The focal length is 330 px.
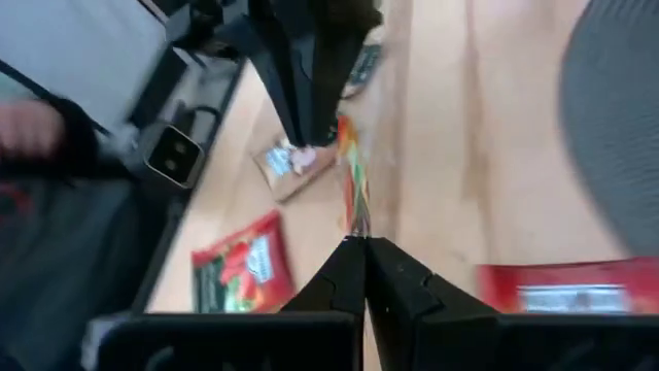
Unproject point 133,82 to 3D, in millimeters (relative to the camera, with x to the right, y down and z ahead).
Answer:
(-1153, -606, 1933)

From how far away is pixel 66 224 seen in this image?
1.738ft

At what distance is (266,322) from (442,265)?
0.149 meters

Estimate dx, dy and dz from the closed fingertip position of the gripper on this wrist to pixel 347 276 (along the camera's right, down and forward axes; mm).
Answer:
(-7, 1, -35)

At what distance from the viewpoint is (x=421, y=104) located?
0.227 m

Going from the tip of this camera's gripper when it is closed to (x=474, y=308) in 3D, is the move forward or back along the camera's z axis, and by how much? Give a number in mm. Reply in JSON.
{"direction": "back", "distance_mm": 49}

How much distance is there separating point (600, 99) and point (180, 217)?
29.8 centimetres

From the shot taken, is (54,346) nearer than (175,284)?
No

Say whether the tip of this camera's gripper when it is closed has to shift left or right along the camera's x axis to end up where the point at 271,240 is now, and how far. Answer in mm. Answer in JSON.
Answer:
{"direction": "left", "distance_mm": 49}

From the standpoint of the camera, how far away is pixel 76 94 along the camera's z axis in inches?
66.33

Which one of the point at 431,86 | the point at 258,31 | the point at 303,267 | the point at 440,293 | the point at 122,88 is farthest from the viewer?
the point at 122,88

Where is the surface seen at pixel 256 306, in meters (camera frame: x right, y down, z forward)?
(-0.044, 0.071, 0.199)

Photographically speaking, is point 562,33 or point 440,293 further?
point 562,33

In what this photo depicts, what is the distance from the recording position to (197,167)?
0.954 feet

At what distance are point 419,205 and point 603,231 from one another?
0.083 meters

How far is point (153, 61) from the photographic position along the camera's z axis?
2.035 meters

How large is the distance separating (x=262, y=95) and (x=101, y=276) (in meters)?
0.425

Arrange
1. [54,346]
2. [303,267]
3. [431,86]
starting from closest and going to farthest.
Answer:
1. [303,267]
2. [431,86]
3. [54,346]

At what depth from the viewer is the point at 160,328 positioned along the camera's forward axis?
0.116 feet

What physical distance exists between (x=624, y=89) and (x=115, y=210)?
0.682m

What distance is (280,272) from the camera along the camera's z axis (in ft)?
0.666

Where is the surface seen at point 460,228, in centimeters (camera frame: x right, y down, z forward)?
(6.7, 2.1, 17.3)

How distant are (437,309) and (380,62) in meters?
0.242

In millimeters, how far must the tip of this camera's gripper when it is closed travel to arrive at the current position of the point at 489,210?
94

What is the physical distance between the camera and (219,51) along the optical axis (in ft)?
0.777

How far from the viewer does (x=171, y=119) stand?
289mm

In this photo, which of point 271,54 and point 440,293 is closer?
point 440,293
